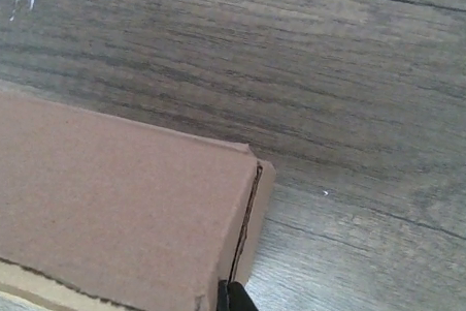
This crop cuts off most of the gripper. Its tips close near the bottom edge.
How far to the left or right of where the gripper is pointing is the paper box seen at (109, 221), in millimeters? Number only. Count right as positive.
-22

